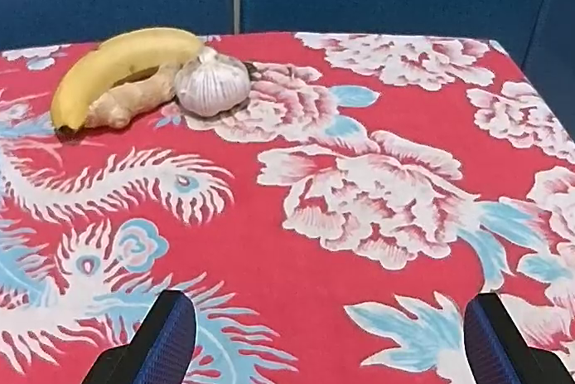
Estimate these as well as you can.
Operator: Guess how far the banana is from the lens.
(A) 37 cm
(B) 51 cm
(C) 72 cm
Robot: A
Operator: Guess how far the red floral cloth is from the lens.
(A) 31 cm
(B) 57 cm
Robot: A
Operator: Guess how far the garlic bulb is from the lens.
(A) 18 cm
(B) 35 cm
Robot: B
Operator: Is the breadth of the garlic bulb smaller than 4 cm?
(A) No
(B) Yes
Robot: A
